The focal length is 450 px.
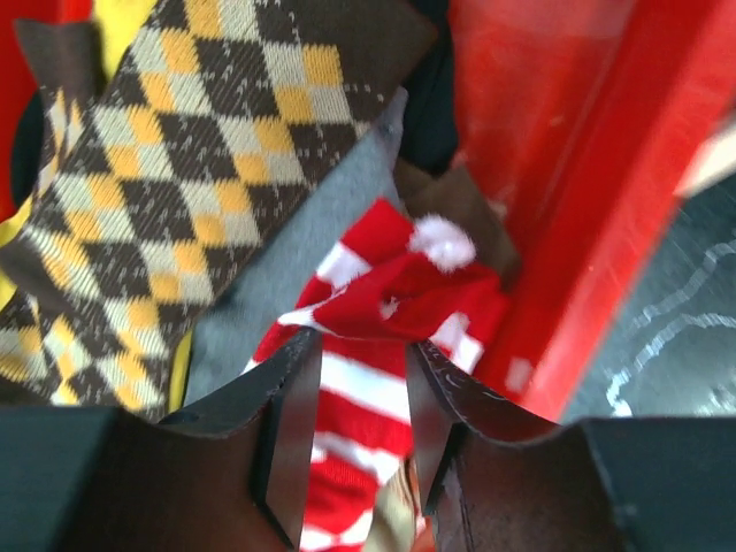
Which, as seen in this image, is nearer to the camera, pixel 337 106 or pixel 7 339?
pixel 337 106

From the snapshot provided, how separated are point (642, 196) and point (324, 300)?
9.9 centimetres

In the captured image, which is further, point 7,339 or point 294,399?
point 7,339

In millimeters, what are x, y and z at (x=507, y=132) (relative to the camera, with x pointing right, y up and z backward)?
(58, 61, -186)

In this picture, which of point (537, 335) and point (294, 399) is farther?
point (537, 335)

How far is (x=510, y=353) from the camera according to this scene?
161 millimetres

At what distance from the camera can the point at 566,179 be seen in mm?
177

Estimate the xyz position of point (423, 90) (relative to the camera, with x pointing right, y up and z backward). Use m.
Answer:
(0.021, 0.073, -0.172)

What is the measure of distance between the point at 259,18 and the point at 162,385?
14.4cm

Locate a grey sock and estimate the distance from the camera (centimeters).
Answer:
(289, 230), 17.4 centimeters

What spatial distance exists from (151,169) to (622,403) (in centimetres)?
22.6

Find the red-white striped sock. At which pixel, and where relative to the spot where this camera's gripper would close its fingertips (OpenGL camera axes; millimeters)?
[358,392], offset (-2, -22, -18)

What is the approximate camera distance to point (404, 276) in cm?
15.3

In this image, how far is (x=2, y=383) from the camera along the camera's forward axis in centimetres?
21.9

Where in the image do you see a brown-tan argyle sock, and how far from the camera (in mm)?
(197, 138), 156 mm

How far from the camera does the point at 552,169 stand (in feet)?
0.607

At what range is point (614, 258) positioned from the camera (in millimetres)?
122

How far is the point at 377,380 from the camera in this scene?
16.6cm

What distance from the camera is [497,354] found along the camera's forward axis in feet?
0.576

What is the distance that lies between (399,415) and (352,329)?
0.045 meters
